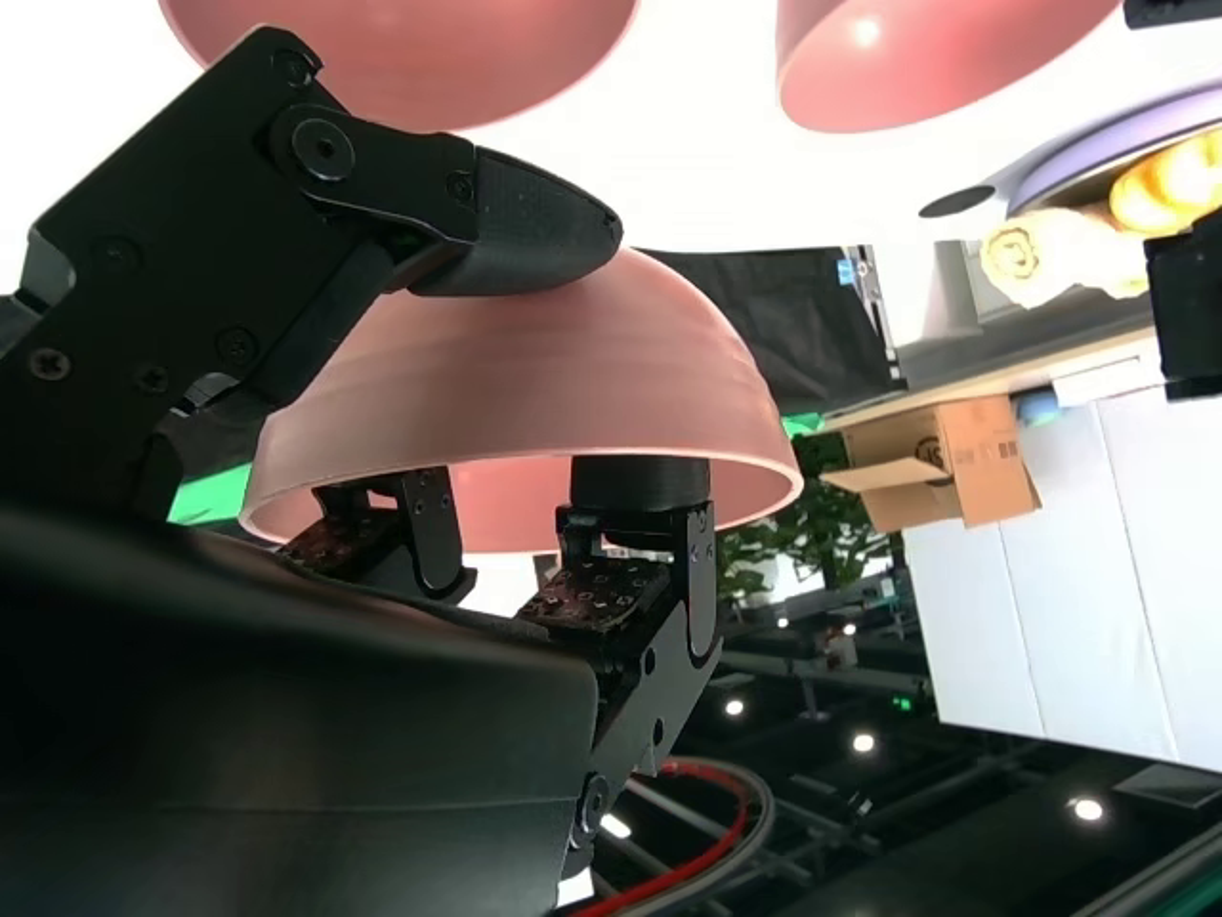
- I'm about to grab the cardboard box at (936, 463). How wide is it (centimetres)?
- Around 43.8cm, I'd say.
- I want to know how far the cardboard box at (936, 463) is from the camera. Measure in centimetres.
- Approximately 192.3cm.
